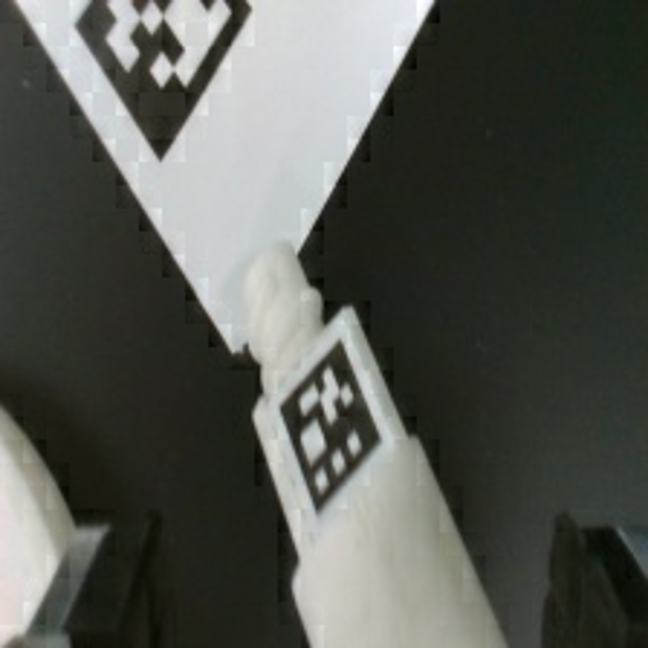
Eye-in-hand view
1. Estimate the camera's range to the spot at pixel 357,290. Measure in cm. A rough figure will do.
16 centimetres
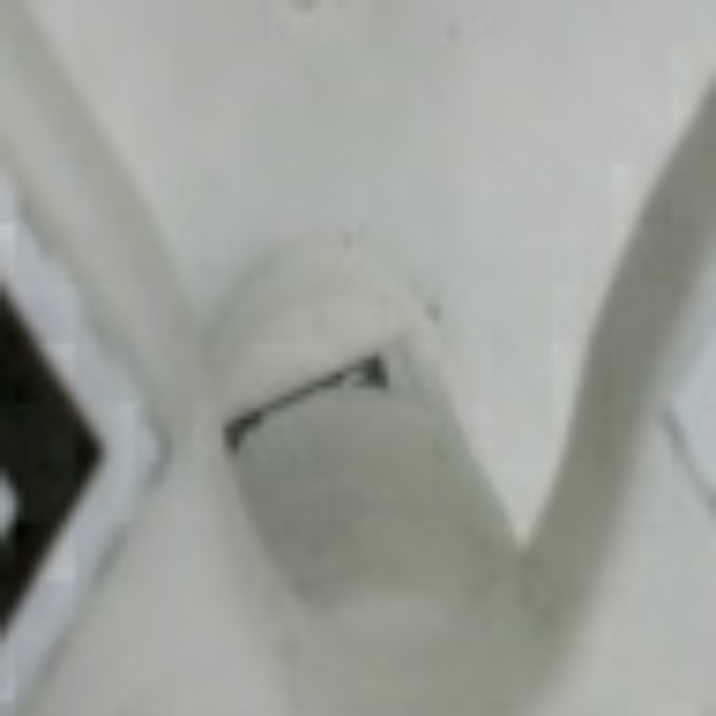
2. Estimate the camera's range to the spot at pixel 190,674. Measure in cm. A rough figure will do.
6 centimetres
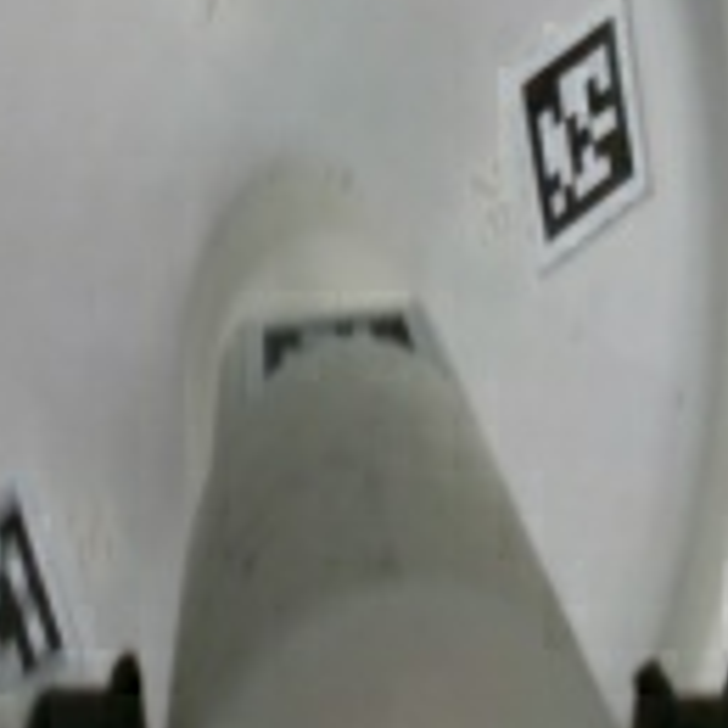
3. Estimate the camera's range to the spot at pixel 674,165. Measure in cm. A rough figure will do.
19 centimetres
